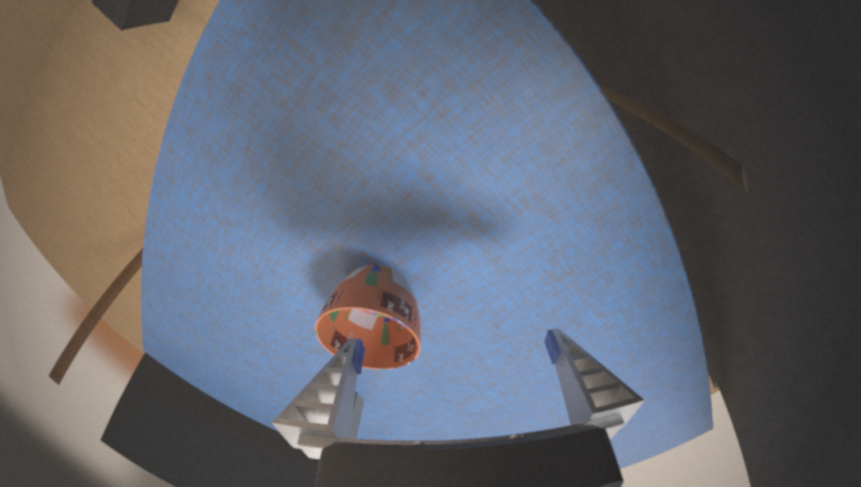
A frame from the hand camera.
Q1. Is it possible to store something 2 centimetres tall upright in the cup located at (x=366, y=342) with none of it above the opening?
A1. Yep.

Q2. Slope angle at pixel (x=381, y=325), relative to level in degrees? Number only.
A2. 72

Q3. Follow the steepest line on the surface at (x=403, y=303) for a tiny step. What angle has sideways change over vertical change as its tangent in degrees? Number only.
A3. 7

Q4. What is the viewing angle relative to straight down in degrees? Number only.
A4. 38

